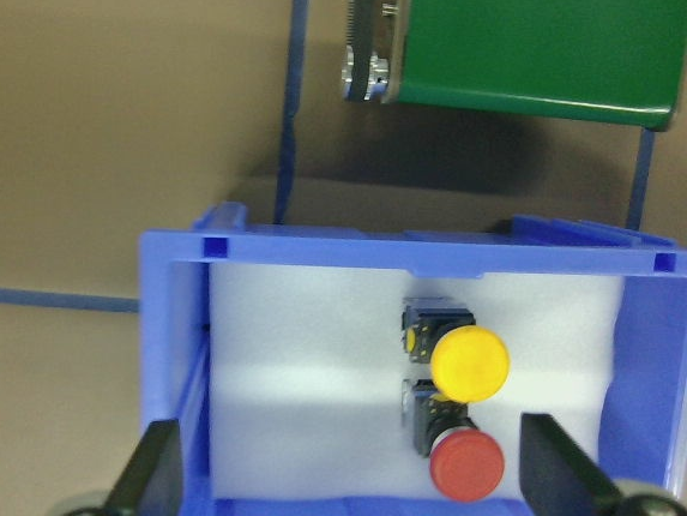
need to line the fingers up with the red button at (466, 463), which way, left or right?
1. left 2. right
2
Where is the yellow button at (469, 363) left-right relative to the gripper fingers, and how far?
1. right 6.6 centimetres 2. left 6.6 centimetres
1
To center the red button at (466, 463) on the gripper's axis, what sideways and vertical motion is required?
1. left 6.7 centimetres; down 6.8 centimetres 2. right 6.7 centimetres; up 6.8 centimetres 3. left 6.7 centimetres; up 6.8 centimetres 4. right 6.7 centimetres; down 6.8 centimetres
4
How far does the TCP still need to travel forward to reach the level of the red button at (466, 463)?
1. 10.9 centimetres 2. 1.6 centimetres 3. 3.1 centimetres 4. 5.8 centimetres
1
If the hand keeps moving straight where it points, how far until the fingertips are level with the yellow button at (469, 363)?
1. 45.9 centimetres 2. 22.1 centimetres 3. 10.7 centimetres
3
